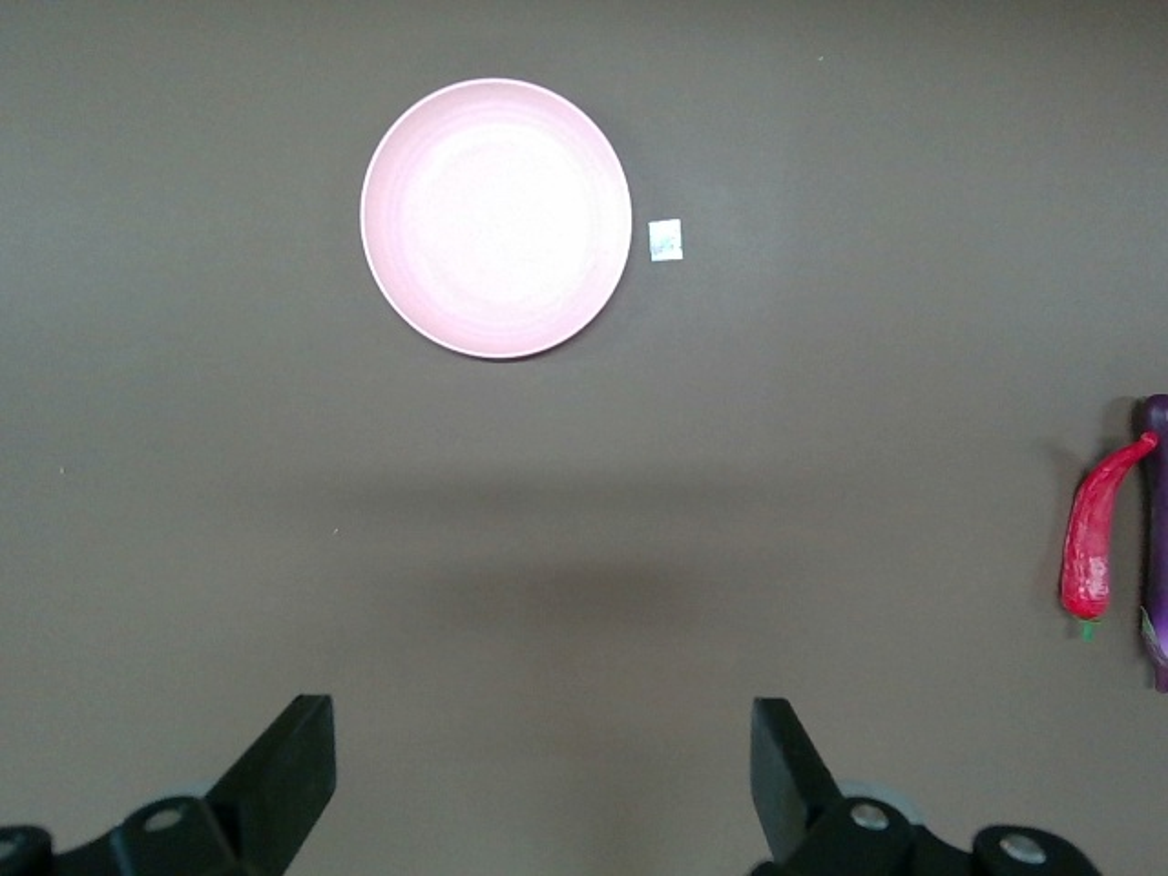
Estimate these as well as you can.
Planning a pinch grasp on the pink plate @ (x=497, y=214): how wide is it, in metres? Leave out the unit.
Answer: 0.199
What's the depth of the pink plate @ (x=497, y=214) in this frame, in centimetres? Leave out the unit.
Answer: 53.2
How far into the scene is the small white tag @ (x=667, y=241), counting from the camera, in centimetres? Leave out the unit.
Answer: 54.2
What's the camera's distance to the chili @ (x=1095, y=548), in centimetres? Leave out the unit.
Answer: 56.1
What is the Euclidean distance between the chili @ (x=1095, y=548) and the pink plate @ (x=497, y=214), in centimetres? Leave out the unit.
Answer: 54.1
